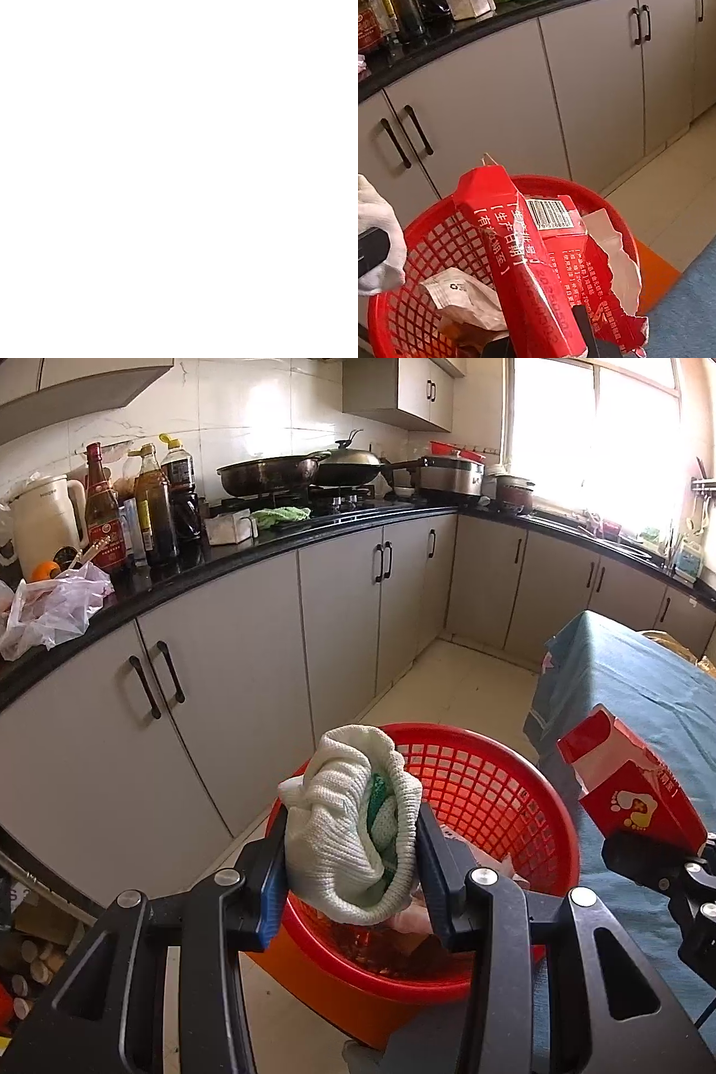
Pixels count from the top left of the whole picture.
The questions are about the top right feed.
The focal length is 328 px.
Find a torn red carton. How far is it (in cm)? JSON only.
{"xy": [536, 271], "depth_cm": 9.0}
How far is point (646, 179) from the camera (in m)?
1.27
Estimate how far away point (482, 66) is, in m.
0.65
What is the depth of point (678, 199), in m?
1.18
